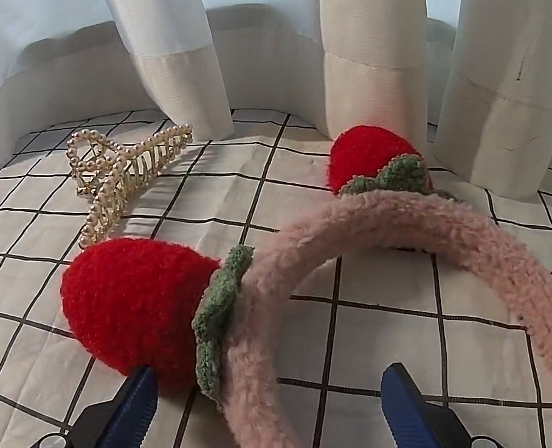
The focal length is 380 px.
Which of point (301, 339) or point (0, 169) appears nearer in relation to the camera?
point (301, 339)

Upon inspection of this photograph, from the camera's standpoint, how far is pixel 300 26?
0.760 ft

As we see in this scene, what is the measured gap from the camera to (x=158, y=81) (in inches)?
8.98

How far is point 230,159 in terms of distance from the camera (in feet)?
0.754

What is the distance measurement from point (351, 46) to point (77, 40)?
0.777ft

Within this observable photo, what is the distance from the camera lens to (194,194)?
206 millimetres

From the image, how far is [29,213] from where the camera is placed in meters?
0.206

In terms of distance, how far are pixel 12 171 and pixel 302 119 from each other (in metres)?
0.238

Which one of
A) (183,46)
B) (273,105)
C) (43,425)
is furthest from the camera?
(273,105)

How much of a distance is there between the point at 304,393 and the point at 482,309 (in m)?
0.090

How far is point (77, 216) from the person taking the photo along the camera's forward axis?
0.656 ft

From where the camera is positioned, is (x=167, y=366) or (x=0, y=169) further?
(x=0, y=169)

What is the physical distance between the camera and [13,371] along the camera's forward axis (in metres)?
0.124

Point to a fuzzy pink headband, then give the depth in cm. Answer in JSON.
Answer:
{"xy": [255, 364], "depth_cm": 10.1}

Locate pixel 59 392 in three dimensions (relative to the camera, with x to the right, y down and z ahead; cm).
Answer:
(-8.6, 6.3, 11.9)

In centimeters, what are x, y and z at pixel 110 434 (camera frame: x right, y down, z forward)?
(-3.7, 4.5, 6.7)

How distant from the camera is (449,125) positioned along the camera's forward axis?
21.3cm

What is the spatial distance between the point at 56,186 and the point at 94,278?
0.148 m
